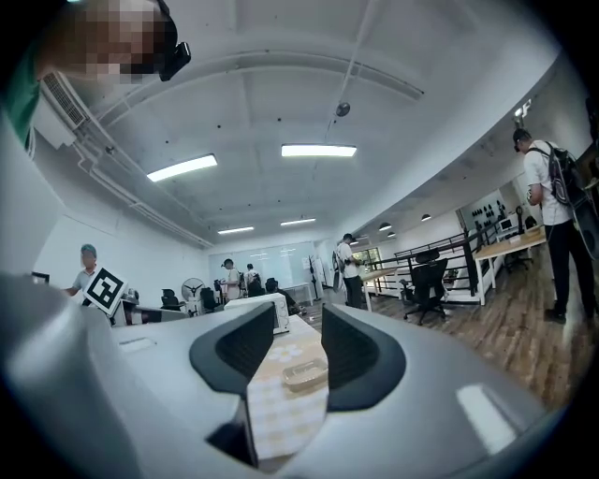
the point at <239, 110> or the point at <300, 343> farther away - the point at <239, 110>
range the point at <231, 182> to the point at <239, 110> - 1.92 m
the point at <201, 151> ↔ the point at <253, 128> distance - 1.11 m
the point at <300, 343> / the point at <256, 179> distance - 3.61 m
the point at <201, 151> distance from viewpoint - 2.22 m
